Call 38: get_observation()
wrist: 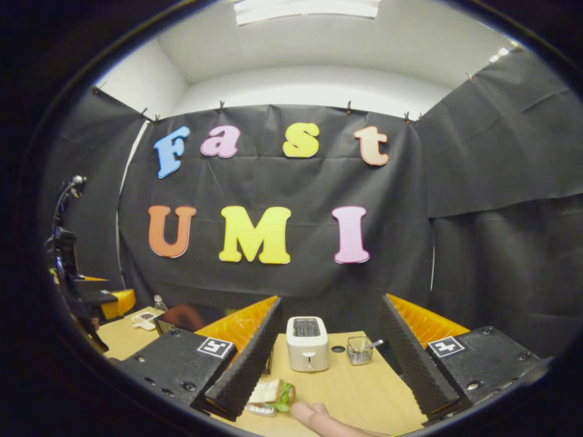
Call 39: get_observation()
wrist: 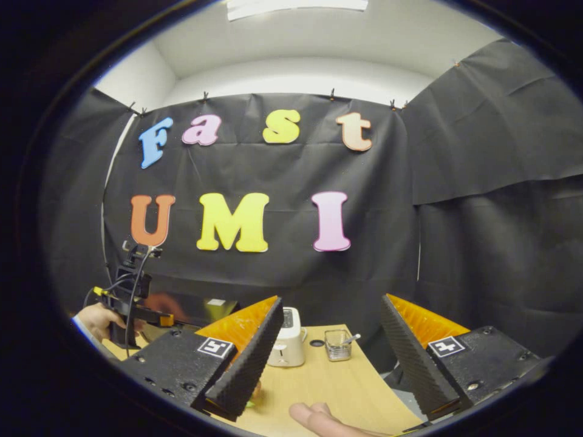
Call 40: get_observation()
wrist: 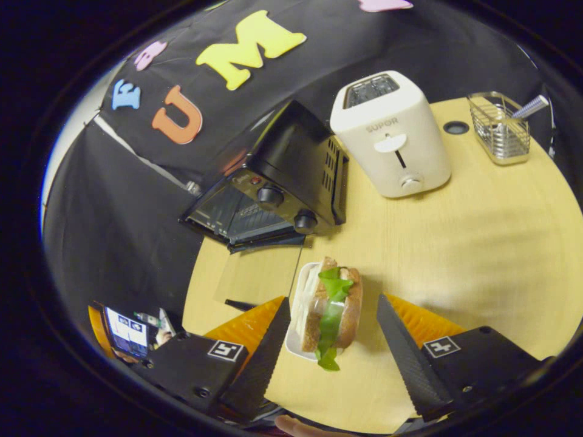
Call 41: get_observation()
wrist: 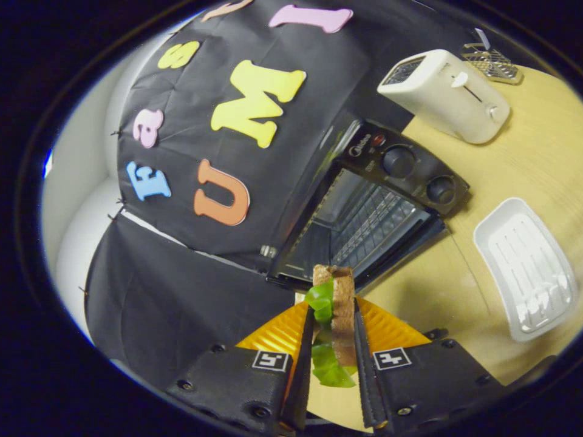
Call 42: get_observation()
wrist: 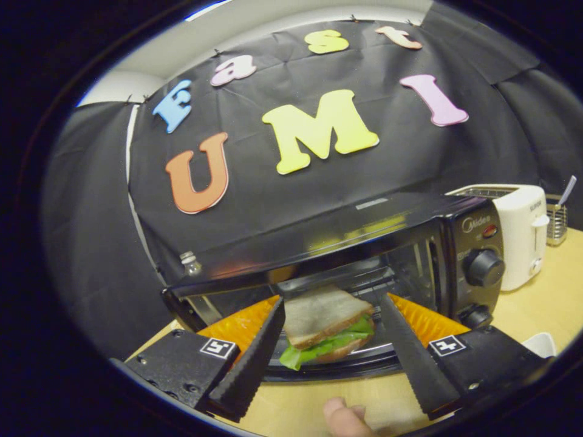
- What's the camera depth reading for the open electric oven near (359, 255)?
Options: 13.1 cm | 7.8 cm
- 13.1 cm
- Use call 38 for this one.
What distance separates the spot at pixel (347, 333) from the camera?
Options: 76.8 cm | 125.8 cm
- 76.8 cm
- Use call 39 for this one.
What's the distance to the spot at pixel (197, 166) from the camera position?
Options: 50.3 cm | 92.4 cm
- 92.4 cm
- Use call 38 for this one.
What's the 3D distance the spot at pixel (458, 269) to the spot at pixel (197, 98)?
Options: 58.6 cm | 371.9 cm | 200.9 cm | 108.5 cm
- 200.9 cm
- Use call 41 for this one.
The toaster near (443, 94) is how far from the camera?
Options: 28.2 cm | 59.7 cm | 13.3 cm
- 13.3 cm
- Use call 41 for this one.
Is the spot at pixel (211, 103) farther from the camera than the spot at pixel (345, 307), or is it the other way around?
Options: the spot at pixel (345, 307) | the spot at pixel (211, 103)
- the spot at pixel (211, 103)
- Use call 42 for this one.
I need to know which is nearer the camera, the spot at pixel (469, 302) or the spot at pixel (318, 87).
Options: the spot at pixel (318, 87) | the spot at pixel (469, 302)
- the spot at pixel (469, 302)
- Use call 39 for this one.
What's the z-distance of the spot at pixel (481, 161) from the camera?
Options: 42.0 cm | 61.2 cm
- 42.0 cm
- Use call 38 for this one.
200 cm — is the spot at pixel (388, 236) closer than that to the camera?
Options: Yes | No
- Yes
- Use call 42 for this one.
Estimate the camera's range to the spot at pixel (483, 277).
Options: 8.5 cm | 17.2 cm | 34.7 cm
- 8.5 cm
